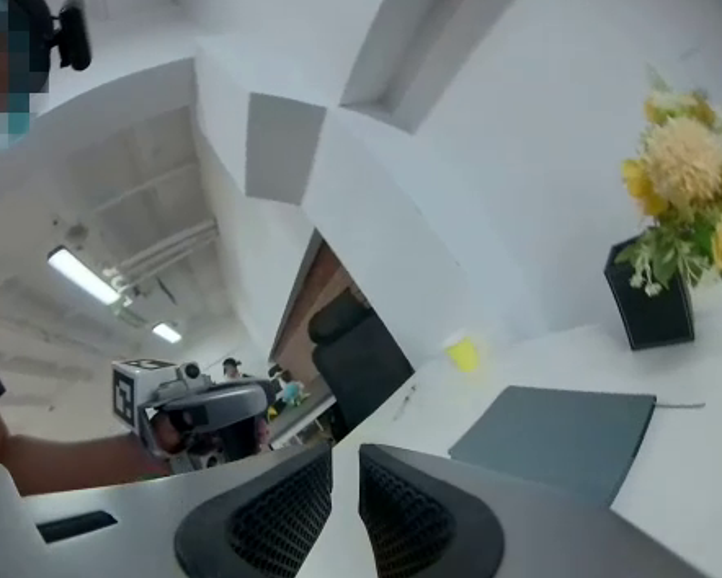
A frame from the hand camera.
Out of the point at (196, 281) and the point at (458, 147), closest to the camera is the point at (458, 147).
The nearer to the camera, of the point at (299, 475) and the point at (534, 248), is the point at (299, 475).
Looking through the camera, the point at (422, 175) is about 0.589 m away.
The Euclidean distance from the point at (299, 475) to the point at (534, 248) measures 0.660 m.
